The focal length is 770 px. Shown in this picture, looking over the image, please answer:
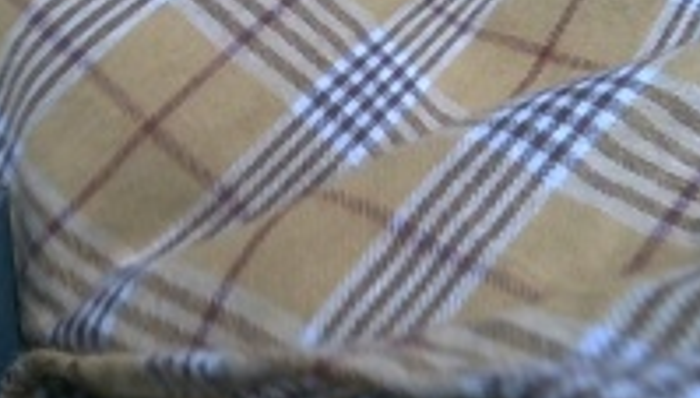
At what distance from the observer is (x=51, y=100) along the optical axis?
4.06 inches

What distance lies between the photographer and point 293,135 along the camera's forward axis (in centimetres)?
10.5

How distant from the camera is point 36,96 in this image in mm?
104

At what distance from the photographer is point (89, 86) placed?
4.03 inches

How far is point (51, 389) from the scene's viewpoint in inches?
3.49
